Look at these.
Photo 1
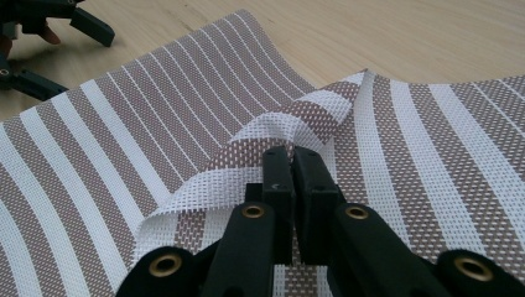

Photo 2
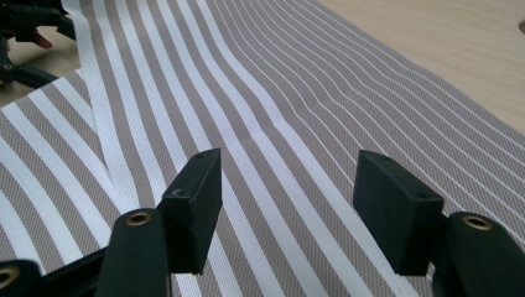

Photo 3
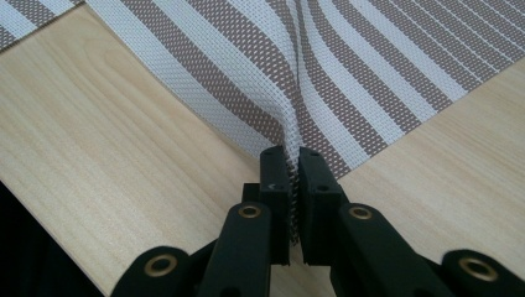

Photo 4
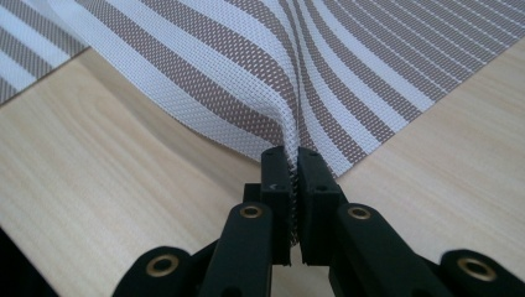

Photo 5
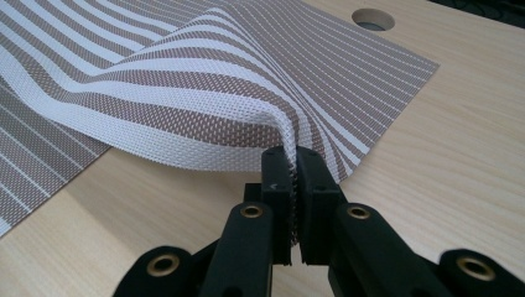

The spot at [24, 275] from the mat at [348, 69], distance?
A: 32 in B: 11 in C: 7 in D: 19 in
B
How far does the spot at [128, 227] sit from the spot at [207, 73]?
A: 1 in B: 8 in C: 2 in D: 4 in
D
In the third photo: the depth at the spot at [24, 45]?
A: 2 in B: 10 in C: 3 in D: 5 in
D
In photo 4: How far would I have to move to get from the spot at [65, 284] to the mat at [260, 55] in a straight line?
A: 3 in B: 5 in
B
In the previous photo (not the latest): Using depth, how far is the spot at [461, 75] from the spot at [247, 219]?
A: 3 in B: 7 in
B
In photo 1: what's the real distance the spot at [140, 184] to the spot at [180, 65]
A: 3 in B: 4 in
B
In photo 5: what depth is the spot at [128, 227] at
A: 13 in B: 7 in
B
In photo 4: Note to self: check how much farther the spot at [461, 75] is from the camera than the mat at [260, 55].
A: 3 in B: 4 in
A
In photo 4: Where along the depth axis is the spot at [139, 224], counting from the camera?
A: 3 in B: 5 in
B
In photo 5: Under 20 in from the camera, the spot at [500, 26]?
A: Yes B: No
A
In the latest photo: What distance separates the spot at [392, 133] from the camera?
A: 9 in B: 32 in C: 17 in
A
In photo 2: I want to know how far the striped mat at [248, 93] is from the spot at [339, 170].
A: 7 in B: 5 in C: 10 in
B
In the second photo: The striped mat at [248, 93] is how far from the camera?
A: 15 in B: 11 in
B
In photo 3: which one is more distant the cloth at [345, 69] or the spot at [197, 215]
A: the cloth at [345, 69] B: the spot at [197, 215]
A
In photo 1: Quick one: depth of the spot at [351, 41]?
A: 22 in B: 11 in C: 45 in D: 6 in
B
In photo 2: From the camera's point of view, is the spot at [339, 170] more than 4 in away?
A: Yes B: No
A
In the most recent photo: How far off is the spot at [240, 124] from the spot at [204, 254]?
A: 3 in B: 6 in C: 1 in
A
